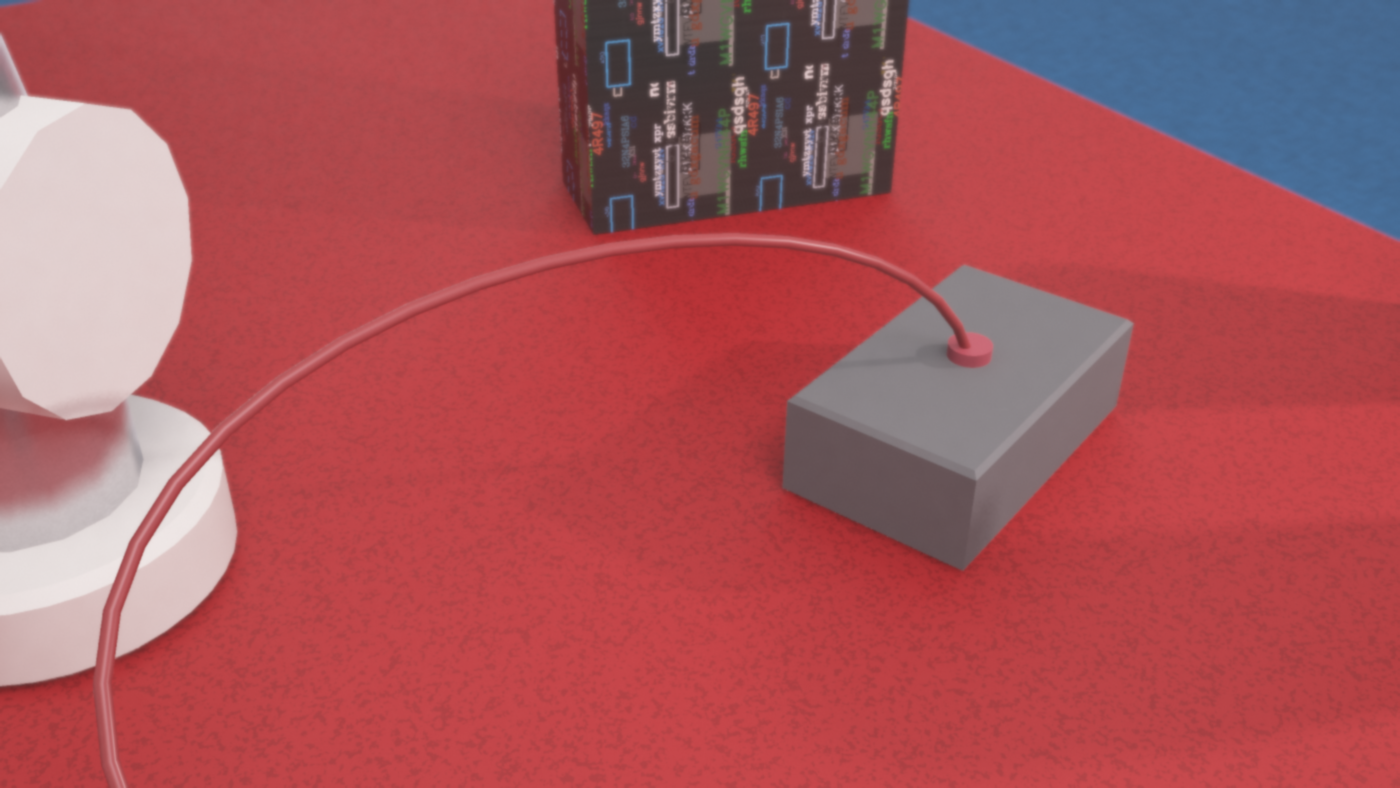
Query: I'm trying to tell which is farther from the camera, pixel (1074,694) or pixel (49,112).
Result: pixel (1074,694)
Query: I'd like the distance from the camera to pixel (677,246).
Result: approx. 40.0 cm
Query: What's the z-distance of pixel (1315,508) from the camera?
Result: approx. 49.2 cm
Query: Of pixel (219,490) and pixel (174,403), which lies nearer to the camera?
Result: pixel (219,490)
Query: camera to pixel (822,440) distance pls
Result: approx. 47.4 cm
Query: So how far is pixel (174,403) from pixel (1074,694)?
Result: approx. 35.0 cm
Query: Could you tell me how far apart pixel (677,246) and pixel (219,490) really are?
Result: approx. 17.2 cm
